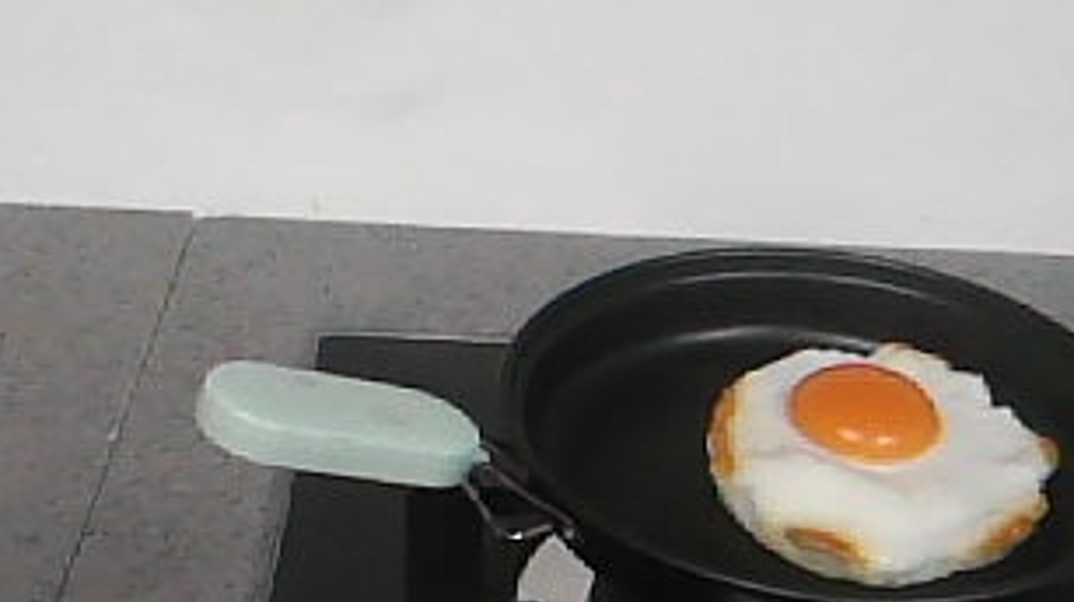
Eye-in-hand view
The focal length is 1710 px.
If the image is given a quarter turn counterclockwise, would the pale green handle end up above or below the egg at (872, 467)? Answer: Below
If you stood in front of the camera looking at it, would the pale green handle be on your right? Answer: Yes
Would a small pan to the left move the egg at (872, 467) closer to the edge of the picture? Answer: Yes
